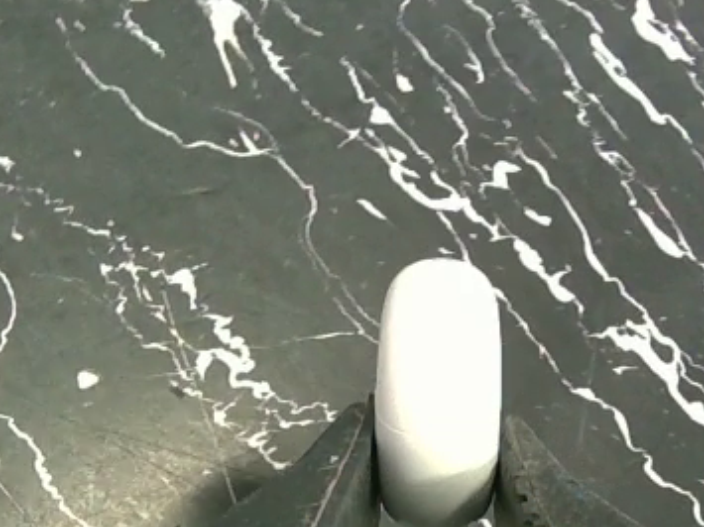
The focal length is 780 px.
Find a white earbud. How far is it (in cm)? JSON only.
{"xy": [441, 317], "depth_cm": 12.4}
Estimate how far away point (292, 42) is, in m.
0.259
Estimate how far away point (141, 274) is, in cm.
20.0
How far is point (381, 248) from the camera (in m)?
0.243
